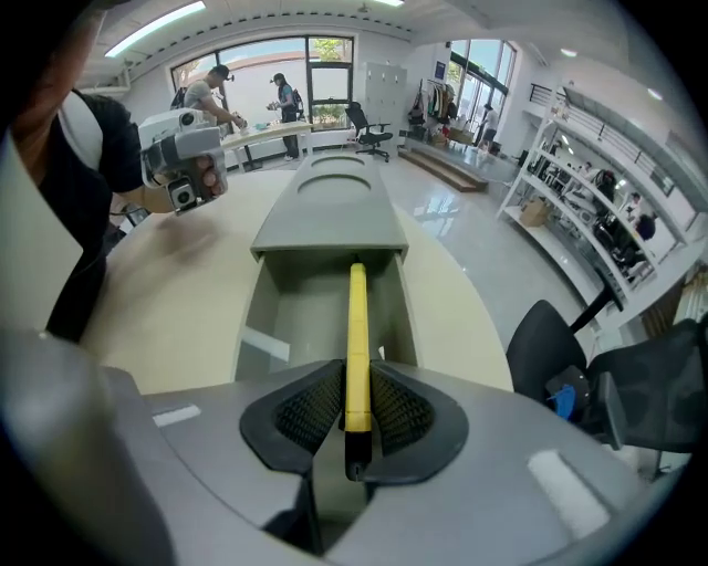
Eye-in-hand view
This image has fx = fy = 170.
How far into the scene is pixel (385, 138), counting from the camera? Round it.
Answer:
2.4 meters
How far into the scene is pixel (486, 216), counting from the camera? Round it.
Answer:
1.8 meters
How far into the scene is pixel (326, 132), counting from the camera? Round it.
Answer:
2.8 meters
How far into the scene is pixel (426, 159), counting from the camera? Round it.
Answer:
2.6 meters
